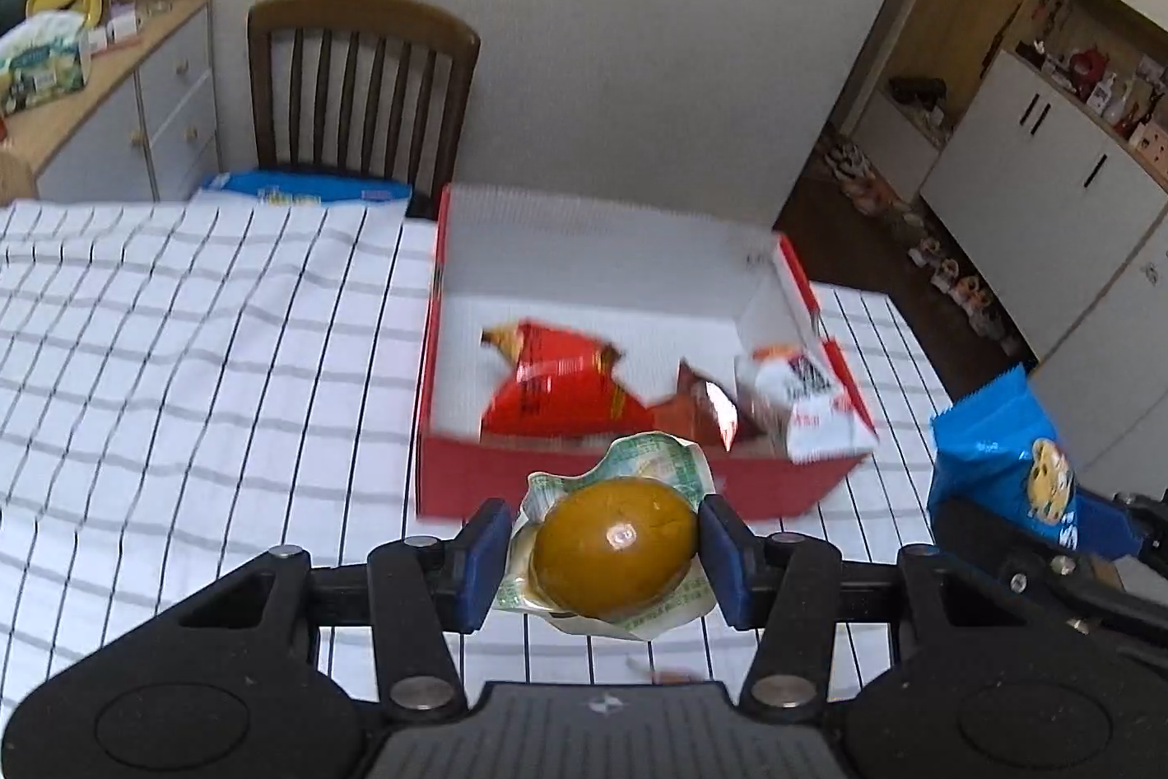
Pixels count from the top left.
Q: If a lamp at the camera lit two equally pale objects, which would get less light, the white snack packet near (791, 392) or the brown egg near (617, 544)?
A: The white snack packet.
Q: For the sentence 'the white snack packet near (791, 392) is ___ than the brown egg near (617, 544)', which word would give a correct statement, bigger or smaller?
A: Bigger.
Q: Would it be a mistake to say the white snack packet near (791, 392) is bigger than the brown egg near (617, 544)?
A: No.
